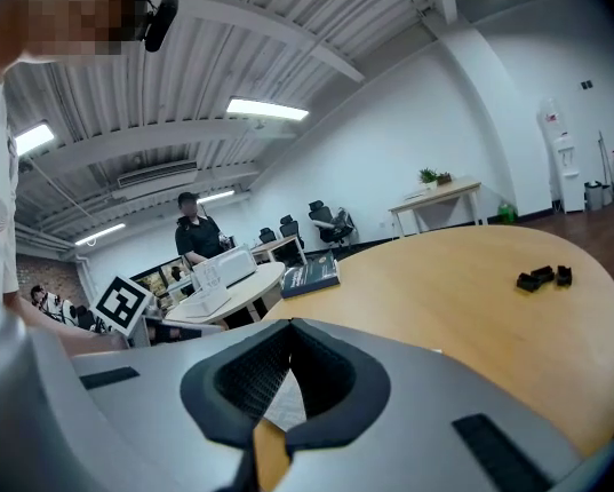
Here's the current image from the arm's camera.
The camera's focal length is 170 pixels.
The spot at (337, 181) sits 319 centimeters from the camera.
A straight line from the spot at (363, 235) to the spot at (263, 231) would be 285 centimeters long.
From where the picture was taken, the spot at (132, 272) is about 334 centimeters away.
